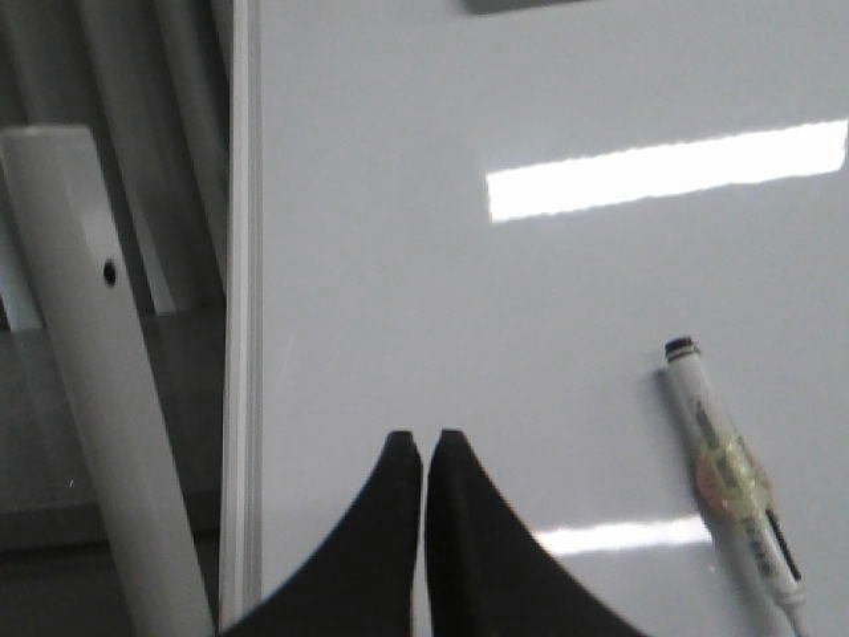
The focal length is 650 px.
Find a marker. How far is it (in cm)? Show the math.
Location: (732, 483)
Endpoints: (710, 505), (765, 476)
Span in the image = √((765 − 710)² + (505 − 476)²) = 62 px
Physical span ≈ 2.6 cm
Distance from the camera = focal length × physical span ÷ span in the image = 650 × 2.6 ÷ 62 = 27.3 cm
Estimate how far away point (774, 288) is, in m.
0.330
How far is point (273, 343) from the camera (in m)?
0.343
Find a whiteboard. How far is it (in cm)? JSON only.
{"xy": [402, 299], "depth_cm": 34.4}
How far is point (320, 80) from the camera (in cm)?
38.8
